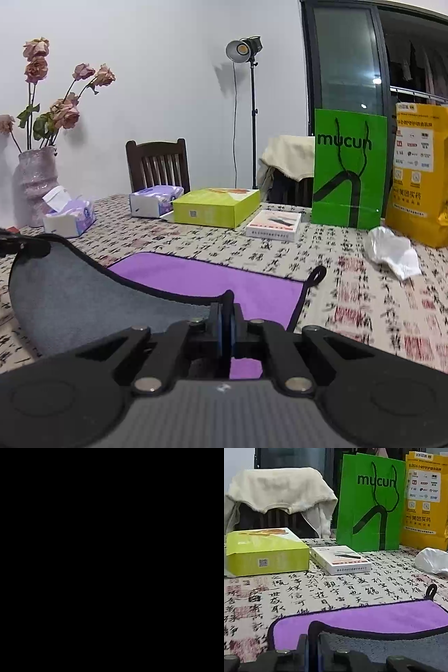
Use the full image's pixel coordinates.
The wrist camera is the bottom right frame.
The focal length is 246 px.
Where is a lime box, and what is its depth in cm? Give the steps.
Pixel: (267, 554)
Endpoints: (226, 554), (309, 548)
Apparent span = sqrt((309 - 226)^2 + (554 - 548)^2) = 83 px
Actual span ≈ 17.4 cm
Depth = focal length * actual span / apparent span = 246 * 17.4 / 83 = 51.6 cm
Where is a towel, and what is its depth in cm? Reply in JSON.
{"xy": [367, 617], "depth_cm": 36.1}
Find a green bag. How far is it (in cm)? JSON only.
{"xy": [368, 505], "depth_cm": 64.7}
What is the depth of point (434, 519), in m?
0.68
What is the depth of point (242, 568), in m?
0.49
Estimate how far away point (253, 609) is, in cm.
37.8
